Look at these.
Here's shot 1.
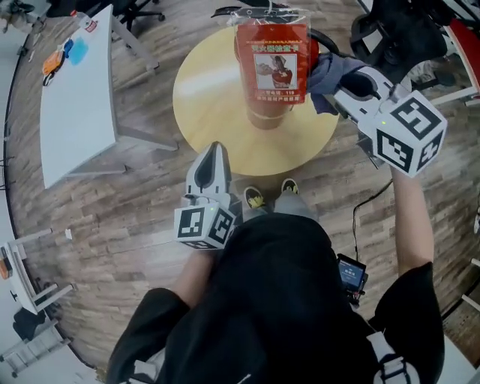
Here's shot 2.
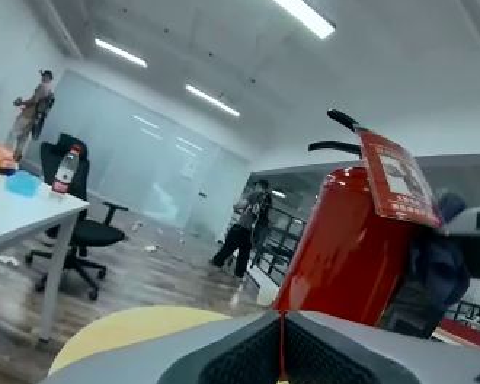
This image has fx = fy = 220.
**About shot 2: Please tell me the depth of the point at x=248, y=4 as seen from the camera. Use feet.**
Approximately 9.0 ft

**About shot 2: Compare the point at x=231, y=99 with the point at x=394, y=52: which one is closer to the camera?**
The point at x=394, y=52

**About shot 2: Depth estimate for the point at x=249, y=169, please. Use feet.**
Approximately 19.1 ft

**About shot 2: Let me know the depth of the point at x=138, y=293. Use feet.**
Approximately 6.0 ft

